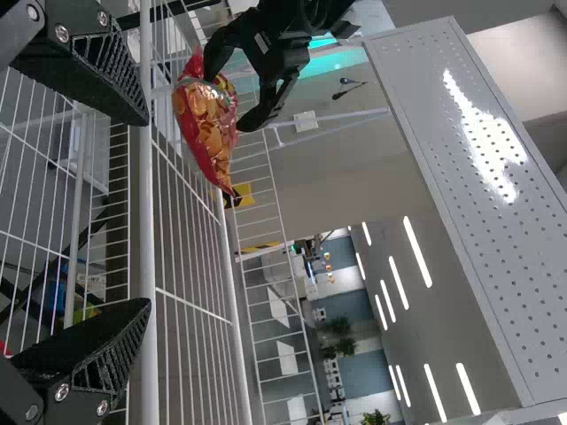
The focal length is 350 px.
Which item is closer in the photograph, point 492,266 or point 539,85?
point 492,266

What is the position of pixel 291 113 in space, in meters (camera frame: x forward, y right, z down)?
(1.974, 0.020, -0.548)

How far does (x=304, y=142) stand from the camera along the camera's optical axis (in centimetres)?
187.4

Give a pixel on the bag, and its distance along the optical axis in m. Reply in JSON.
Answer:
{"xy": [205, 124], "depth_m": 0.450}

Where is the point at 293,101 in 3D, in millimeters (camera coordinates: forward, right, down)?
(2009, 36, -630)

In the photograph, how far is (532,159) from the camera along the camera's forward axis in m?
0.562

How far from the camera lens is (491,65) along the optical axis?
73.65 inches

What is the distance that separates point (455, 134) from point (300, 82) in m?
1.607

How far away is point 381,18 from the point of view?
221.9 cm

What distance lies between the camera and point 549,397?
16.77 inches

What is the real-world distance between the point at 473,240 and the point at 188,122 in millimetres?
439

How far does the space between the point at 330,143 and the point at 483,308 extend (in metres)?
1.450

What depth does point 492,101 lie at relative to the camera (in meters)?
0.617

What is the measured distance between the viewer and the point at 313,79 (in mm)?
2060

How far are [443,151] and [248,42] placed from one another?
366 mm

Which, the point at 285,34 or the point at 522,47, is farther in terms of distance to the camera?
the point at 522,47

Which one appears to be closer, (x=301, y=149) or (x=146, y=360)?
(x=146, y=360)

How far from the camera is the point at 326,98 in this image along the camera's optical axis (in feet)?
6.486
